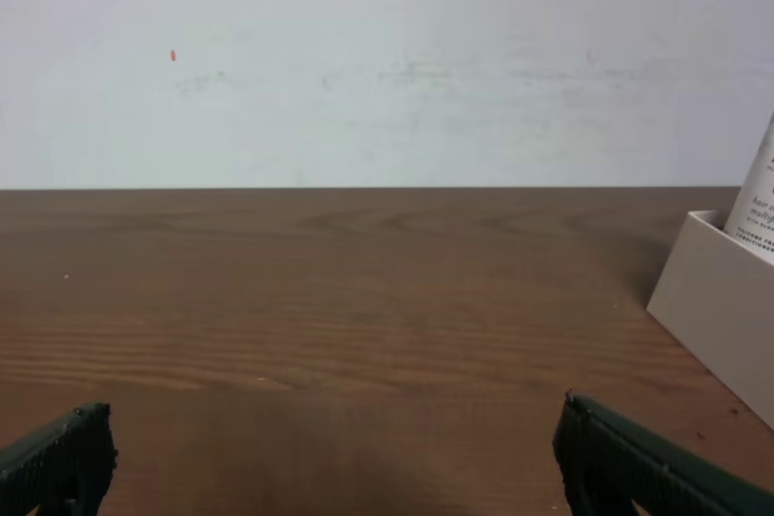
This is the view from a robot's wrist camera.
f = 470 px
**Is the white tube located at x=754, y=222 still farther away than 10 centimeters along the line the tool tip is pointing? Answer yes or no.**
yes

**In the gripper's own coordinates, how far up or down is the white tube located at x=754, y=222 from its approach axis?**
down by 3.7 centimeters

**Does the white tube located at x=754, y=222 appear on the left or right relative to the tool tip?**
right

